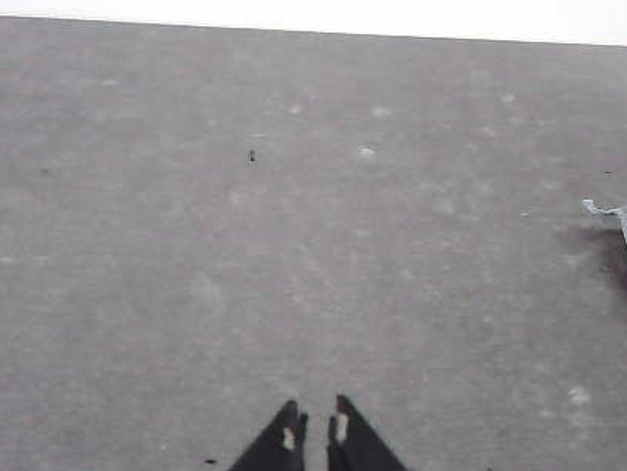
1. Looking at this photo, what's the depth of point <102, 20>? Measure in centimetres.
69.2
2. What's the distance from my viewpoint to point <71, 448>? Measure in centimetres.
25.4
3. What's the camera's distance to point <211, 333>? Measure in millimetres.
311
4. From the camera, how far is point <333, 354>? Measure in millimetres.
305
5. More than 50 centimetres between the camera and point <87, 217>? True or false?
false
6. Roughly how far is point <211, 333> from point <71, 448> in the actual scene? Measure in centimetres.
7.9
